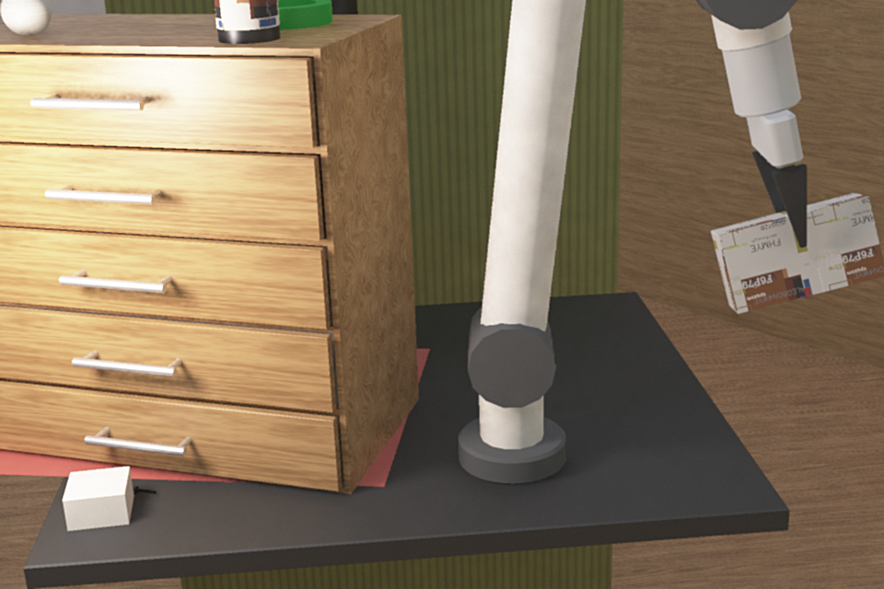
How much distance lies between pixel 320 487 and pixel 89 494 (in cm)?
26.4

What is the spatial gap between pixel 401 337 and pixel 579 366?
0.315 m

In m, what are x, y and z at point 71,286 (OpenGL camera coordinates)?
(-0.441, 0.009, -1.388)

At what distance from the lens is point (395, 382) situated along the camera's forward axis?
4.993 feet

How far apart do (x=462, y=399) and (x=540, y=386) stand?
278mm

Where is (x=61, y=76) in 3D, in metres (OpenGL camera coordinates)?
(-0.422, 0.241, -1.292)

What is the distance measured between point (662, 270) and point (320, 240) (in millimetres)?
3202

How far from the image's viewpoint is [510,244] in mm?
1321

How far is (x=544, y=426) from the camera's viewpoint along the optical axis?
146.2cm

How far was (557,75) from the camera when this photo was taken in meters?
1.252

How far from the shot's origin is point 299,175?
4.099 ft

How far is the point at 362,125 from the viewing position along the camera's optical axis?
133.9cm

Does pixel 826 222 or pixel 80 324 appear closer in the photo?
pixel 826 222

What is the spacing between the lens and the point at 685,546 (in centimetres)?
284.7

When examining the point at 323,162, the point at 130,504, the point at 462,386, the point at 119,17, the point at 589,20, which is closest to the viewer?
the point at 323,162

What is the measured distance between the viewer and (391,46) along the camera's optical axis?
55.76 inches

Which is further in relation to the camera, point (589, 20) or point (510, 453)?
point (589, 20)
